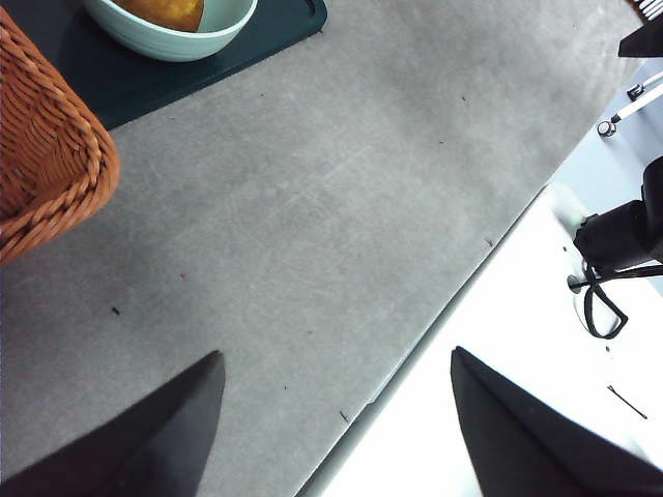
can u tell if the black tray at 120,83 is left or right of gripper Left
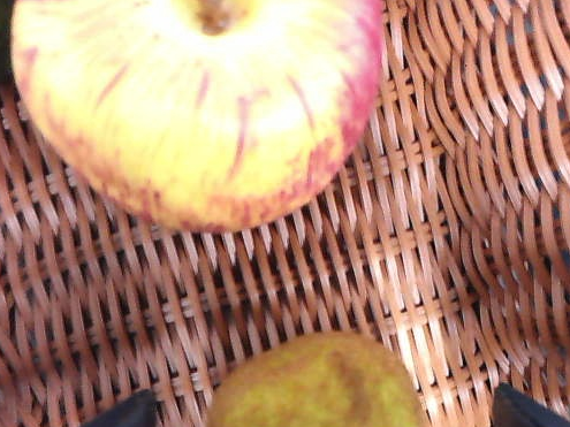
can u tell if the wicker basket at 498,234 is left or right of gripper Right
